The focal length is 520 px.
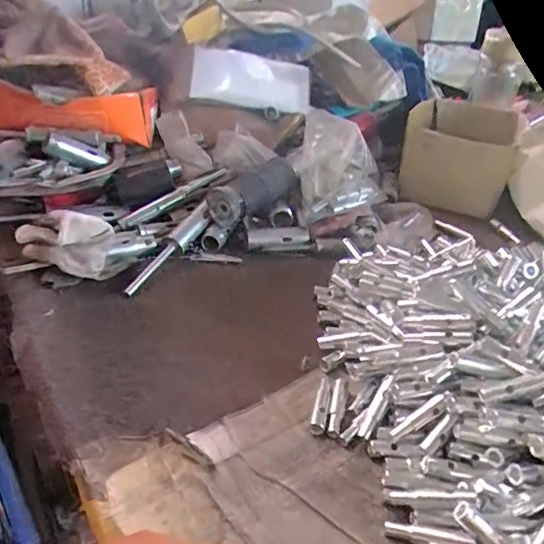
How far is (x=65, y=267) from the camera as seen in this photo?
0.47 m

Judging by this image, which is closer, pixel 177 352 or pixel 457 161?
pixel 177 352

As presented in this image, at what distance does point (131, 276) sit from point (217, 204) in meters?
0.12

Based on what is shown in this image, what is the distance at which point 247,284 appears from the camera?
0.52 m

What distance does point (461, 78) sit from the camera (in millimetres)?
978

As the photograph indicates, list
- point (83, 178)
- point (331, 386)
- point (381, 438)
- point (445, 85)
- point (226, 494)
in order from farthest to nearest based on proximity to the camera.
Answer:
point (445, 85) → point (83, 178) → point (331, 386) → point (381, 438) → point (226, 494)

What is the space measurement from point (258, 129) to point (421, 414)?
0.45 m

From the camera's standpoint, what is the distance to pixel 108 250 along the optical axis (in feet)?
1.62

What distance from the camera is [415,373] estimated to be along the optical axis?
0.38 metres

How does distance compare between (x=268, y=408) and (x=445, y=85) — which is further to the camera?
(x=445, y=85)

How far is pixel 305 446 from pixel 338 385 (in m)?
0.06

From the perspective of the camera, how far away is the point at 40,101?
565 millimetres

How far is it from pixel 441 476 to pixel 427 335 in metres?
0.10

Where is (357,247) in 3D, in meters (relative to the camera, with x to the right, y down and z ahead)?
(0.094, -0.028, 0.575)

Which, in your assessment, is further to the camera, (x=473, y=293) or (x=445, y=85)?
(x=445, y=85)

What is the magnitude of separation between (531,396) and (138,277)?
345 millimetres

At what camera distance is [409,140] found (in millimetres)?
674

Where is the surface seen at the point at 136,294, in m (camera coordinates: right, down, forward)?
(-0.124, 0.021, 0.477)

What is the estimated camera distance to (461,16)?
3.383 feet

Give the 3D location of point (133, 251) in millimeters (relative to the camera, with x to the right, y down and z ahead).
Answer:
(-137, -20, 519)

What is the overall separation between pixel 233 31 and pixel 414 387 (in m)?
0.54

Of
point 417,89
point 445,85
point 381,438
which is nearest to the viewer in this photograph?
point 381,438

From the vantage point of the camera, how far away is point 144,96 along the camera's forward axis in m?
0.63
